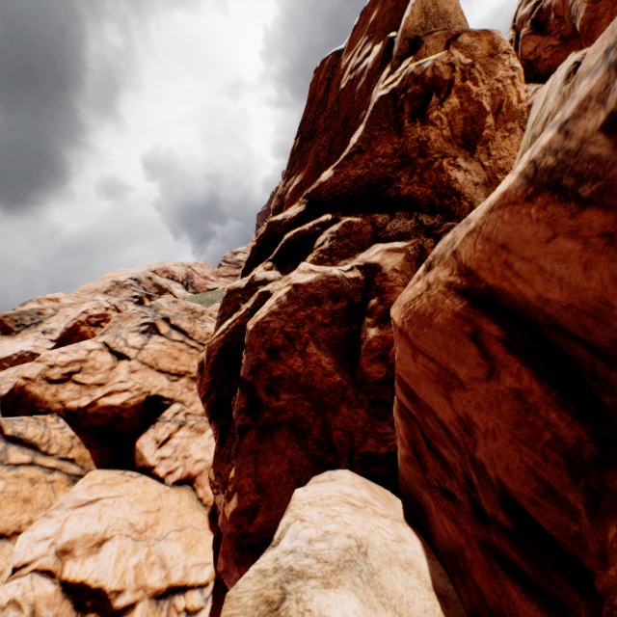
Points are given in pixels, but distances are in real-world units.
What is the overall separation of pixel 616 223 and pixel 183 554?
61.1 ft

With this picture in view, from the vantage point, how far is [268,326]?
8.18 meters

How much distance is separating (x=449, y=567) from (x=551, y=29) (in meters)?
33.8

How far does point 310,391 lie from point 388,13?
18193 millimetres

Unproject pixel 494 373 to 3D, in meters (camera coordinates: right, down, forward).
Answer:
(2.31, 0.81, 3.84)

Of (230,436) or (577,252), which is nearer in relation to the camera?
(577,252)

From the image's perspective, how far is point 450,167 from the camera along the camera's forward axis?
11.1 meters

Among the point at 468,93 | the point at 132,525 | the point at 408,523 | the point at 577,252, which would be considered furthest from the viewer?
the point at 132,525

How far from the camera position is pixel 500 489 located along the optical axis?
367 cm

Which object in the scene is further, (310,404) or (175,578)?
(175,578)

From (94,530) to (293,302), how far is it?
16.3 meters

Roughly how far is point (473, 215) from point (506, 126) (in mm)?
11423

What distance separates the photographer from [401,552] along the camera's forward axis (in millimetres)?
4520

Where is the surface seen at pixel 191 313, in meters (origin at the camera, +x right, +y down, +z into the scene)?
(-13.16, 0.60, 34.66)

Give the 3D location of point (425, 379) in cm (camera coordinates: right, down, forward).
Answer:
(177, 107, 466)

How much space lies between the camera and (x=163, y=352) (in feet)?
88.7

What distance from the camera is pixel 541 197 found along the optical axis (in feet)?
11.3

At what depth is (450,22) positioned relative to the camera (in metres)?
13.5

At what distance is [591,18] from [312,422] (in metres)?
27.9

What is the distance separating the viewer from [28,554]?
1420 centimetres

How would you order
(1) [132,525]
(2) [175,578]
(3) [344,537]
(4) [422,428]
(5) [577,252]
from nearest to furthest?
(5) [577,252] → (3) [344,537] → (4) [422,428] → (2) [175,578] → (1) [132,525]

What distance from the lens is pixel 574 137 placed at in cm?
319
